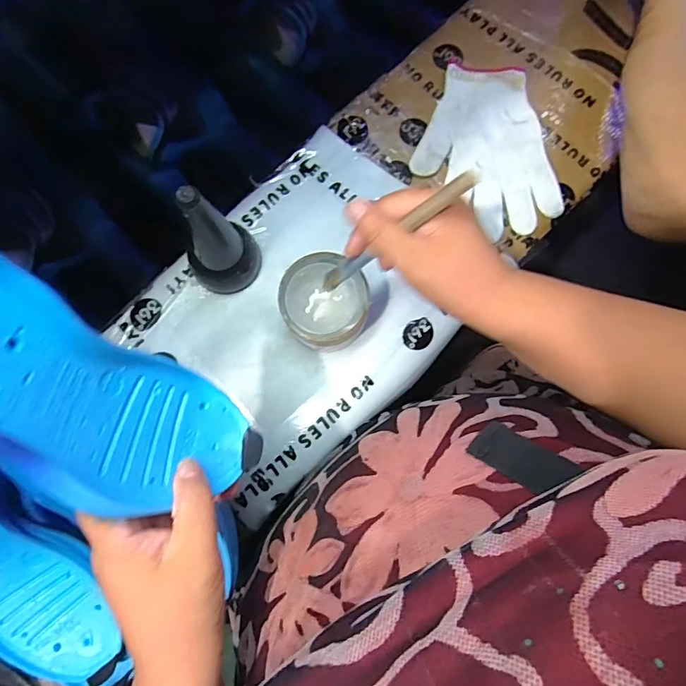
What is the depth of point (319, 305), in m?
0.411
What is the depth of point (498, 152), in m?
0.484
